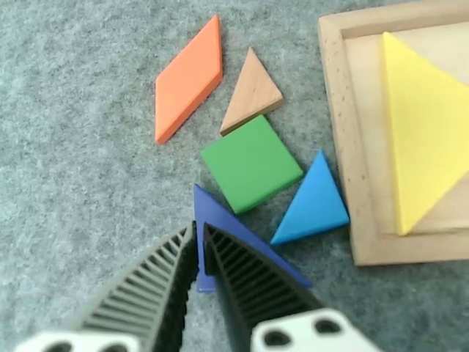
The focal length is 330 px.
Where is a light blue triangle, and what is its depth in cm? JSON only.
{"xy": [314, 202], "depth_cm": 13.7}
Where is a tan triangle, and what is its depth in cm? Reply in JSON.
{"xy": [251, 92], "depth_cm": 16.2}
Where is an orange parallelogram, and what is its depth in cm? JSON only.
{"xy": [187, 77], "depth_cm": 17.2}
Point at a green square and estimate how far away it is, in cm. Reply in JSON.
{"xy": [251, 162], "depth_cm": 14.8}
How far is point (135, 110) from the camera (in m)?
0.177
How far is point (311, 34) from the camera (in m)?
0.171
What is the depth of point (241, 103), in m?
0.162
